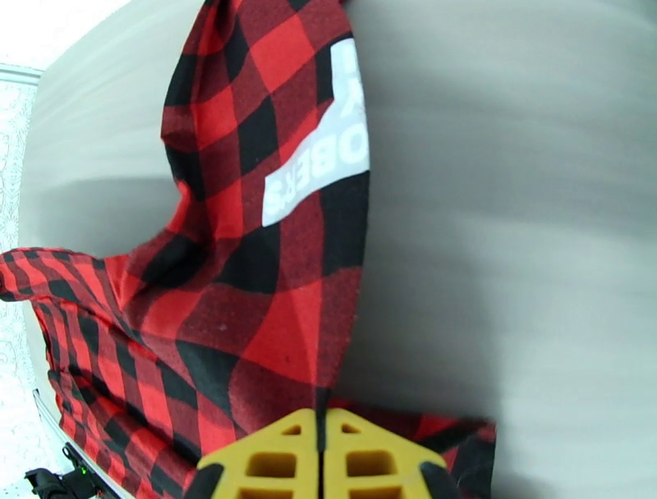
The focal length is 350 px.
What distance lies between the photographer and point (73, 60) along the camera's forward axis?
334 millimetres

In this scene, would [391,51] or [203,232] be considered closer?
[391,51]

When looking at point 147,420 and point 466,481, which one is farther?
point 147,420

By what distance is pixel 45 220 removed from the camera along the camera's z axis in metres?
0.364

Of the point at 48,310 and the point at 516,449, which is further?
the point at 48,310

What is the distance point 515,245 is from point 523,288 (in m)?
0.021

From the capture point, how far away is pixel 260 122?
0.190 meters

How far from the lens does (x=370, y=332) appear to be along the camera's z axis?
7.15 inches

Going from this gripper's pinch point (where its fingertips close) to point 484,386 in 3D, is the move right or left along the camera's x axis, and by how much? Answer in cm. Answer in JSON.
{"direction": "right", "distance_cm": 8.1}

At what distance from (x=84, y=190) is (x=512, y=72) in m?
0.396

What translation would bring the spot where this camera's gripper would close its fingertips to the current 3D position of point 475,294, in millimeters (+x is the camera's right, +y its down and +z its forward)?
(71, -29, 68)

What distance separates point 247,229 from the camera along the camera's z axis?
7.98 inches

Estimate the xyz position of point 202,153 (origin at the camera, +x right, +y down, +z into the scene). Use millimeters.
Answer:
(-84, -67, 216)

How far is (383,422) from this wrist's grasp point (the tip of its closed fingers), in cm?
10.0

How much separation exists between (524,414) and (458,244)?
0.336 ft

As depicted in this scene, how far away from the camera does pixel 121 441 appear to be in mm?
258

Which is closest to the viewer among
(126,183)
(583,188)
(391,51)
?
(583,188)

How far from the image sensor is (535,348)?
14.5 cm

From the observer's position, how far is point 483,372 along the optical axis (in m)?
0.158

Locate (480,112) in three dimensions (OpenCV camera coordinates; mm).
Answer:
(77, -71, 148)

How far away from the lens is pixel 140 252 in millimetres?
206

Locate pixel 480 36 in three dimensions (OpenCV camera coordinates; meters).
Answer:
(0.082, -0.117, 0.142)

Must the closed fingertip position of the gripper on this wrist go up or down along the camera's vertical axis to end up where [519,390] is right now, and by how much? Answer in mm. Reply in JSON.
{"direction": "down", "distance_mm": 23}

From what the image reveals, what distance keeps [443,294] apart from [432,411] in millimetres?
67

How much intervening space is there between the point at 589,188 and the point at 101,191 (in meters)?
0.385

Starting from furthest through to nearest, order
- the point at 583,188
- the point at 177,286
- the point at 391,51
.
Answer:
the point at 177,286
the point at 391,51
the point at 583,188

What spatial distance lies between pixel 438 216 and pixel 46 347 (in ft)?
1.976
